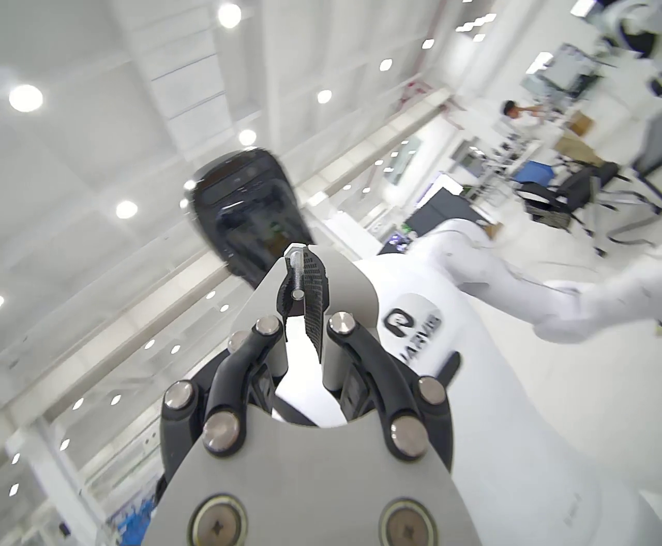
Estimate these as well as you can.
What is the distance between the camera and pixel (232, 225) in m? Around 0.33 meters.
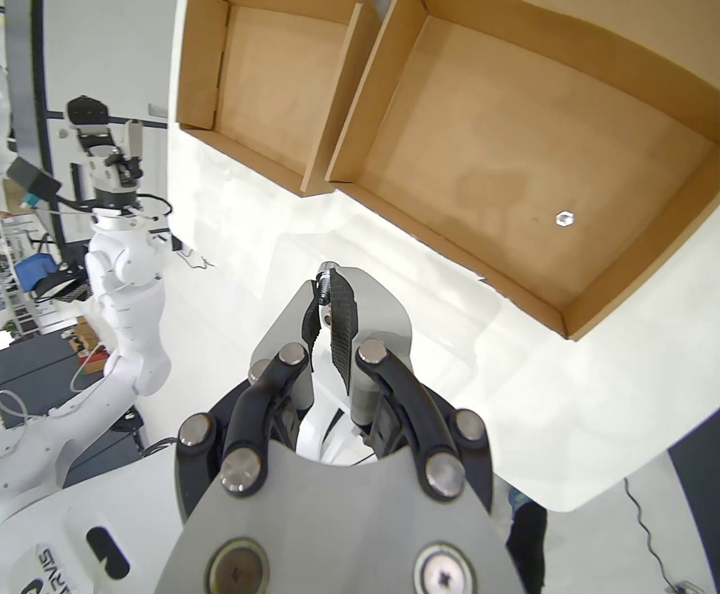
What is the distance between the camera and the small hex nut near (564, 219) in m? Around 0.27 meters.
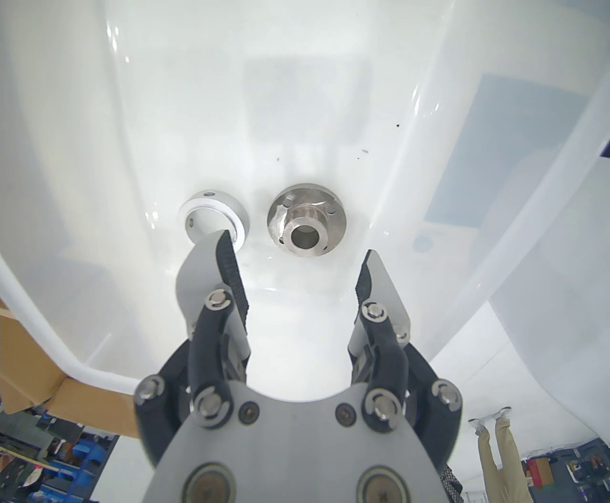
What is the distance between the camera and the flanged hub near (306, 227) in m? Around 0.15 meters.
